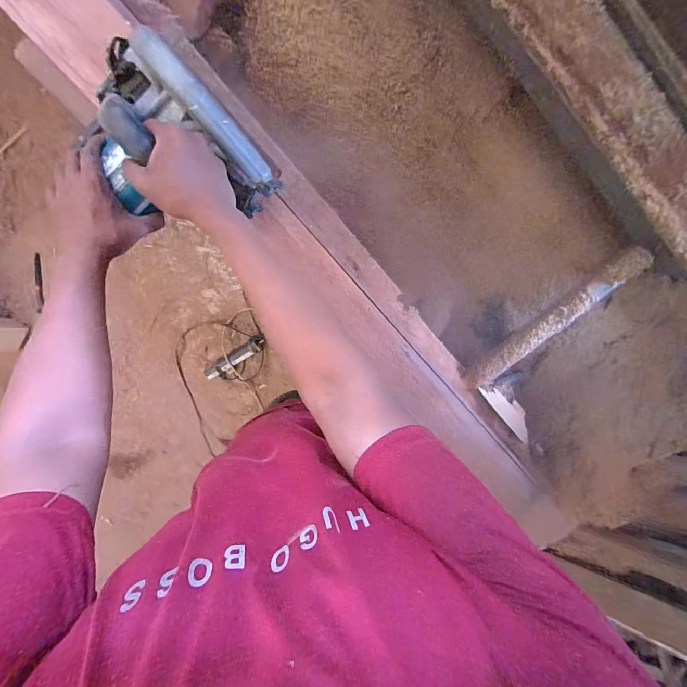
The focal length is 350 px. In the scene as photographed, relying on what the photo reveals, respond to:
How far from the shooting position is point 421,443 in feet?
0.909

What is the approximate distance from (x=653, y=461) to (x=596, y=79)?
107.7 cm

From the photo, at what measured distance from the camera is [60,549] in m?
0.247

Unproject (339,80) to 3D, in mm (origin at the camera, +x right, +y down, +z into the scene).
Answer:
(-10, -604, 794)

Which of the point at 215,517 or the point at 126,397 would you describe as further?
the point at 126,397

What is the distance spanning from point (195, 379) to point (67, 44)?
3.957 feet

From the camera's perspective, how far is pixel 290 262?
583 millimetres

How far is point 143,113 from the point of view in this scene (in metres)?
0.405

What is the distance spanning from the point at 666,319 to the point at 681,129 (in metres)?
0.549

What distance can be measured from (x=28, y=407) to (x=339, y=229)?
0.583 meters

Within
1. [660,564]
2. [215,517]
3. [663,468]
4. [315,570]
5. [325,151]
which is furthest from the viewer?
[660,564]

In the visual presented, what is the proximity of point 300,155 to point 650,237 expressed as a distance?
2.607ft

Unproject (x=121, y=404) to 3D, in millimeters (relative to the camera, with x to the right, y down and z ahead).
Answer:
(-907, 248, 1413)

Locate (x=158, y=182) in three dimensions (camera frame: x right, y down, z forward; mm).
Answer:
(-198, -173, 372)

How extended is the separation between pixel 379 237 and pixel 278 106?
1.454 ft

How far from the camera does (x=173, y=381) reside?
149.8cm

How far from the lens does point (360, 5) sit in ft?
2.298

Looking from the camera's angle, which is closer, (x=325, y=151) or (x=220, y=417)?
(x=325, y=151)

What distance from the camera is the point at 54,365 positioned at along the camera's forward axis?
0.351m

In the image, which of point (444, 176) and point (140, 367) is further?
point (140, 367)

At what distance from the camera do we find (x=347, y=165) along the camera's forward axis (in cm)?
94.1

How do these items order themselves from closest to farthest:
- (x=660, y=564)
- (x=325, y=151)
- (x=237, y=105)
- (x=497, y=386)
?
(x=237, y=105), (x=497, y=386), (x=325, y=151), (x=660, y=564)

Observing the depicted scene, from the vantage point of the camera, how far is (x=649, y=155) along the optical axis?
1.983 ft
